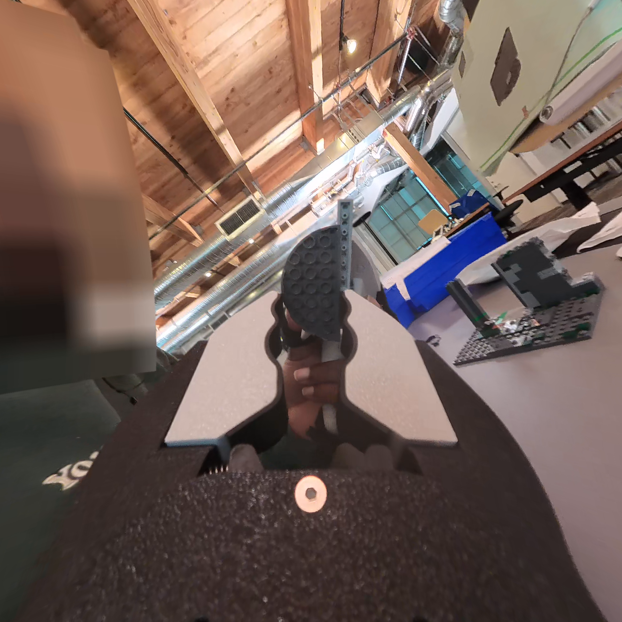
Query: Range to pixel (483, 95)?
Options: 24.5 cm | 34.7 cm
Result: 34.7 cm
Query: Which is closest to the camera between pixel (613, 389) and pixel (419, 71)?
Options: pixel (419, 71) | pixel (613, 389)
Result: pixel (613, 389)
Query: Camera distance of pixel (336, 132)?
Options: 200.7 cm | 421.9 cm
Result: 421.9 cm
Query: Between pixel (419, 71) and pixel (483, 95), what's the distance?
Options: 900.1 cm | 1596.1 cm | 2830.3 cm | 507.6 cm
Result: 507.6 cm
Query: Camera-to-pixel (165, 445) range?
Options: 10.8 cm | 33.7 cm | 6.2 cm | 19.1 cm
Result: 6.2 cm
